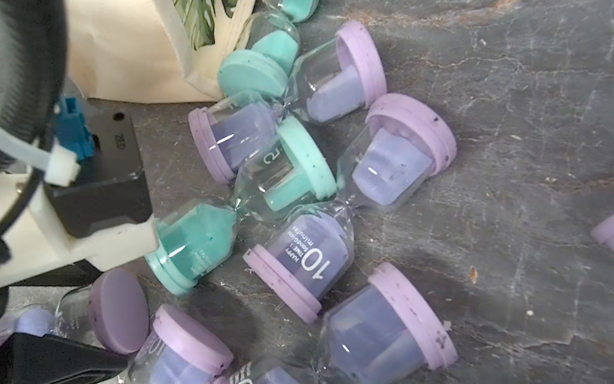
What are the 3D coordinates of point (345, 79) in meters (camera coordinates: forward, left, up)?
(0.211, -0.017, 0.053)

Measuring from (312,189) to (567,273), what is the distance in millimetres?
112

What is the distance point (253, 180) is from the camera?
19.9 cm

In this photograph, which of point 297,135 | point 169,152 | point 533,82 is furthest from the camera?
point 169,152

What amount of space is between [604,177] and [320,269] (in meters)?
0.13

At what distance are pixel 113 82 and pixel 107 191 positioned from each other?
19.0 centimetres

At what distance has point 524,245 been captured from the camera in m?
0.19

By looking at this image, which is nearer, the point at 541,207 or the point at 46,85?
the point at 46,85

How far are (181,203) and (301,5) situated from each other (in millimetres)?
144

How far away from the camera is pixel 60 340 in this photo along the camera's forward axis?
0.14 meters

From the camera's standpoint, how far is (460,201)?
206 millimetres

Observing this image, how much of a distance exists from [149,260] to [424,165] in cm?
13.6

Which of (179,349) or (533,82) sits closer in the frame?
(179,349)

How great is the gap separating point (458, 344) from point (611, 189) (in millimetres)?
90

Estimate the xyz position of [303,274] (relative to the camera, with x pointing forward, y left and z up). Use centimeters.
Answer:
(16.6, 0.3, -3.3)

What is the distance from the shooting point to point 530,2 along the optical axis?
9.57 inches

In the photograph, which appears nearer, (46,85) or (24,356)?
(46,85)

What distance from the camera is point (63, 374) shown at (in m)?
0.14

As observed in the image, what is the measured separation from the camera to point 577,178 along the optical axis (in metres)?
0.20

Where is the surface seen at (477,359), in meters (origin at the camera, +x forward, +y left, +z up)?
(0.176, -0.071, -0.068)

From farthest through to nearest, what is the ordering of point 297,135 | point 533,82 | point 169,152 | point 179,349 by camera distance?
point 169,152
point 533,82
point 297,135
point 179,349

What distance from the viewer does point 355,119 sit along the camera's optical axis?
0.24m

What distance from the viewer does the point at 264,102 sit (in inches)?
8.76
